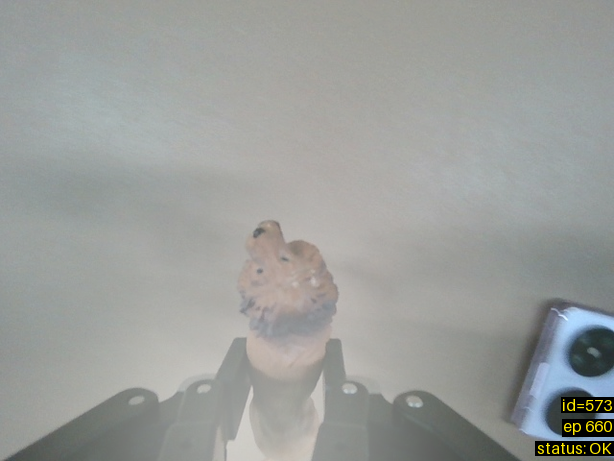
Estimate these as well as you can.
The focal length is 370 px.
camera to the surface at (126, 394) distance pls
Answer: About 4.3 inches
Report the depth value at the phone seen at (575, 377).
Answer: About 8.4 inches
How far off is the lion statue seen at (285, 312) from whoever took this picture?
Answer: About 4.2 inches
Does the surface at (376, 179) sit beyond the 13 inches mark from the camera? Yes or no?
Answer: No
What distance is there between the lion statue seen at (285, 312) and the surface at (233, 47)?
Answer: About 6.8 inches
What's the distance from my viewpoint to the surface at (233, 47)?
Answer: About 8.5 inches
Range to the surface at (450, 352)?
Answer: About 9.1 inches
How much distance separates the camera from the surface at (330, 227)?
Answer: About 8.9 inches
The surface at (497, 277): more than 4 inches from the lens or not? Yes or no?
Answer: Yes
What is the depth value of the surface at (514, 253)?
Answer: About 8.7 inches
